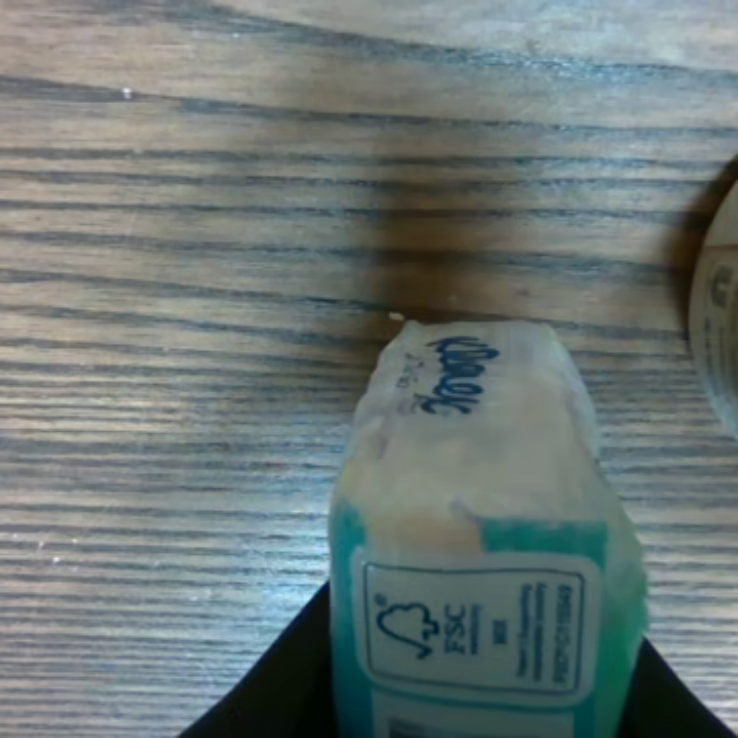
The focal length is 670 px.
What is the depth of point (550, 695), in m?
0.06
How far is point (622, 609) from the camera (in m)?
0.06
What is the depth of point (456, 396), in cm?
7.7
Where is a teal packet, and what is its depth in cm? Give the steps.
Position in the image: (490, 587)
Endpoints: (331, 529), (632, 529)
Apparent size = 632 − 331 = 301 px
True size ≈ 2.9 cm
Depth = focal length × true size / apparent size = 670 × 2.9 / 301 = 6.5 cm
